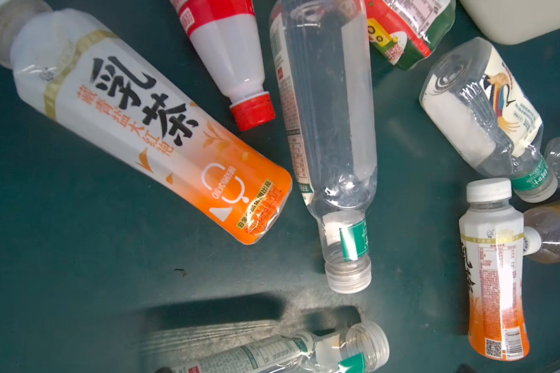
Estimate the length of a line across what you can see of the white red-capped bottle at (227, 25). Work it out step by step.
Actual size ≈ 4.3 cm
Edges: (191, 41), (254, 14)
Apparent size = √((254 − 191)² + (41 − 14)²) = 69 px
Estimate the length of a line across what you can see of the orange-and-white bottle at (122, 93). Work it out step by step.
Actual size ≈ 5.3 cm
Edges: (89, 141), (145, 61)
Apparent size = √((145 − 89)² + (141 − 61)²) = 98 px
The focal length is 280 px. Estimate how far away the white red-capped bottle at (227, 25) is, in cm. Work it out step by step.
Depth = focal length × actual size ÷ apparent size = 280 × 4.3 ÷ 69 = 17.4 cm
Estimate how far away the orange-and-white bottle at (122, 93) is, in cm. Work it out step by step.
Depth = focal length × actual size ÷ apparent size = 280 × 5.3 ÷ 98 = 15.1 cm
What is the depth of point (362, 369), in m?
0.241
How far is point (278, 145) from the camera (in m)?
0.236
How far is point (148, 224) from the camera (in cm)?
20.5
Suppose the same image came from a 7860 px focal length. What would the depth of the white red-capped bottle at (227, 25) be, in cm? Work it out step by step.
Depth = focal length × actual size ÷ apparent size = 7860 × 4.3 ÷ 69 = 489.8 cm
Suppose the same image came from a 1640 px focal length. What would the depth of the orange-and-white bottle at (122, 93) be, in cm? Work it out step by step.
Depth = focal length × actual size ÷ apparent size = 1640 × 5.3 ÷ 98 = 88.7 cm
